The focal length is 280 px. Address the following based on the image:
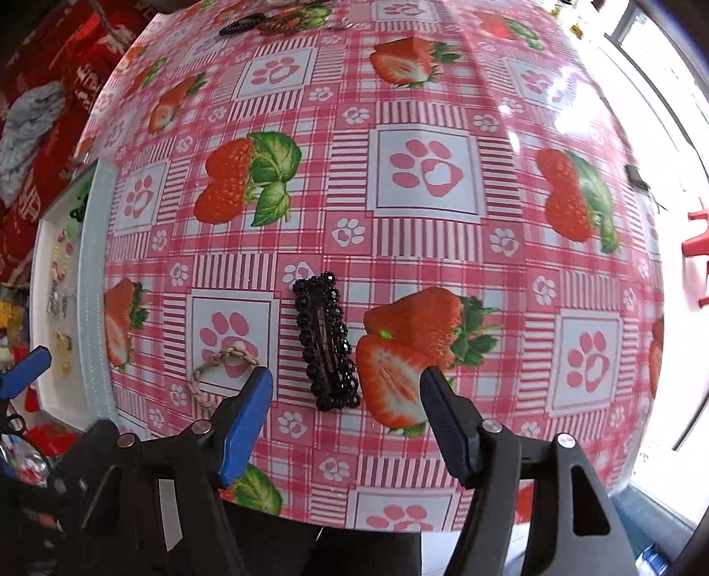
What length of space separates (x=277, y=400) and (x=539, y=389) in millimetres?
170

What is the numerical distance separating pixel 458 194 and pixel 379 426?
0.151 meters

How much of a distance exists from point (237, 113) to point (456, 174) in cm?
18.8

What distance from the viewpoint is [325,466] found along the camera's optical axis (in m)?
0.152

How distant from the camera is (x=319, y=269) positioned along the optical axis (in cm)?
16.7

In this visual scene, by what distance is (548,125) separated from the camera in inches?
6.23

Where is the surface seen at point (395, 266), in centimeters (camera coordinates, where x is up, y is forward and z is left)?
(1.3, 16.1, -2.4)

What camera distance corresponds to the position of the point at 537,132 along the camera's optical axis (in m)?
0.159

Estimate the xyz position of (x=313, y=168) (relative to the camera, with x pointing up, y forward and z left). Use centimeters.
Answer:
(8.2, 17.5, 2.7)

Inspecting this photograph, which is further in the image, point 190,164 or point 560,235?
point 190,164

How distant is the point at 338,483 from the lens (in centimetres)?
14.9

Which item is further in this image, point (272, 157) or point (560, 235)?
point (272, 157)

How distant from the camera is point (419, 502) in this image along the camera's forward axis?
141 mm

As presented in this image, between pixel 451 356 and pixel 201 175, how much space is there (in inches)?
8.92

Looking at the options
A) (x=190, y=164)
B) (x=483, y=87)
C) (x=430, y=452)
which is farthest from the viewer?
(x=190, y=164)

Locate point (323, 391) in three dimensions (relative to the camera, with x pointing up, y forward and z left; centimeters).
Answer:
(-5.9, 15.1, 1.8)

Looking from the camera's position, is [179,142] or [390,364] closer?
[390,364]

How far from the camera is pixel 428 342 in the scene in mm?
153

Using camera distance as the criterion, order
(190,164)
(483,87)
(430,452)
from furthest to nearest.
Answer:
1. (190,164)
2. (483,87)
3. (430,452)

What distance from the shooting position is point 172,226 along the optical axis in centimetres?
18.6

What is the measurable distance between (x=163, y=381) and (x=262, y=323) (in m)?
0.109

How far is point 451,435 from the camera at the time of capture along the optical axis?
7.5 centimetres

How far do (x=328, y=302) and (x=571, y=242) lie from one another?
0.172 meters
